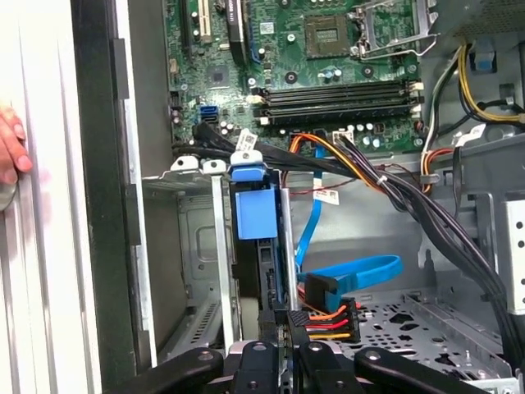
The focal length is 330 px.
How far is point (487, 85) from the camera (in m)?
0.326
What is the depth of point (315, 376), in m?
0.092
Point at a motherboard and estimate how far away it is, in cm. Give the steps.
Location: (277, 69)
Opposite edges: (169, 77), (418, 77)
Size in pixels = 418 - 169 = 249 px
True size ~ 24.6 cm
Depth = focal length * true size / size in pixels = 330 * 24.6 / 249 = 32.6 cm
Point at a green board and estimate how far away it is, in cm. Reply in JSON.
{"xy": [210, 80], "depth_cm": 32.0}
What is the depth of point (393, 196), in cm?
25.7
